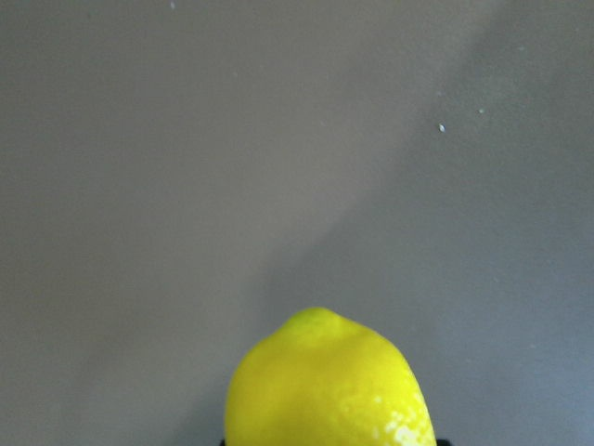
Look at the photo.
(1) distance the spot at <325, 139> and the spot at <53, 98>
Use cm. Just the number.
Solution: 15.7
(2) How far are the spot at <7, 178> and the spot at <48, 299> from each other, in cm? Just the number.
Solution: 7.2
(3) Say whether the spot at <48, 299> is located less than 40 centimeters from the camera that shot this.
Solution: Yes.
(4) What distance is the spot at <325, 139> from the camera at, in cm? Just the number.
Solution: 23.5
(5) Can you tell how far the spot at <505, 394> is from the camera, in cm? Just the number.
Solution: 21.4
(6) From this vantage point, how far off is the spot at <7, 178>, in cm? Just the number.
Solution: 24.0
